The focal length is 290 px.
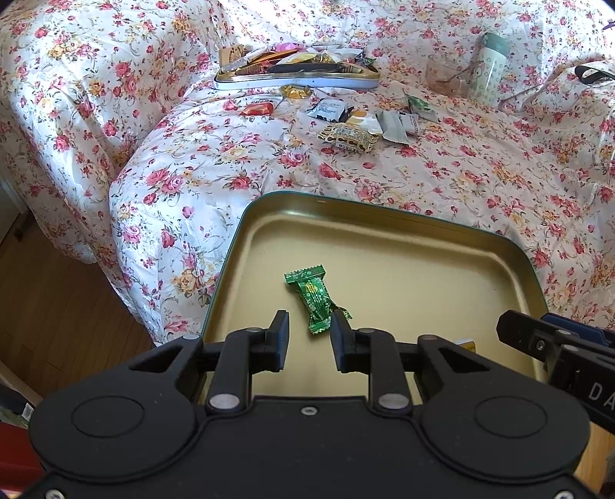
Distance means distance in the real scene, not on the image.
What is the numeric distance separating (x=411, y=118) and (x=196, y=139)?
31.1cm

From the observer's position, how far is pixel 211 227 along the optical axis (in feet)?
0.918

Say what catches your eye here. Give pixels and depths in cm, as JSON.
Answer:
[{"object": "mint bottle", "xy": [489, 65], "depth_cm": 42.7}, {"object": "white tin", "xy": [296, 80], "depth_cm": 42.7}, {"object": "gold-lined tin tray", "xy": [384, 230], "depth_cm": 28.0}, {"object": "green candy", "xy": [313, 299], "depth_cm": 22.1}]

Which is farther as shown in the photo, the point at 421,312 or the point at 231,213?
the point at 231,213

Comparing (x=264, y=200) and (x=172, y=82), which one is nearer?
(x=264, y=200)

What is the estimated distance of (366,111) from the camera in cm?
41.5

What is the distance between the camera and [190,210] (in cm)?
28.0

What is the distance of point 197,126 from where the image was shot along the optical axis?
36.4cm

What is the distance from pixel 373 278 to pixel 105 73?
433mm

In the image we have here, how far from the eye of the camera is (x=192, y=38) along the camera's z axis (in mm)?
397

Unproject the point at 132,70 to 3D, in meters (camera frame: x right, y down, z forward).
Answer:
(-0.266, -0.268, 0.302)

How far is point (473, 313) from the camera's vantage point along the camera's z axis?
242mm

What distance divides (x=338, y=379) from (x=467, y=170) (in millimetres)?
313

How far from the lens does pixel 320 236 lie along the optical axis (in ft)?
0.894

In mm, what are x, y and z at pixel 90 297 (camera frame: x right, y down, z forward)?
(-819, 177, 827)

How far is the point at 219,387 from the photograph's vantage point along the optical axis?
6.5 cm

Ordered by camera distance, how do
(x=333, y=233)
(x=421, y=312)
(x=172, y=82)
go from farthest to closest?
(x=172, y=82), (x=333, y=233), (x=421, y=312)

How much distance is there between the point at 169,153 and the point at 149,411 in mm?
350
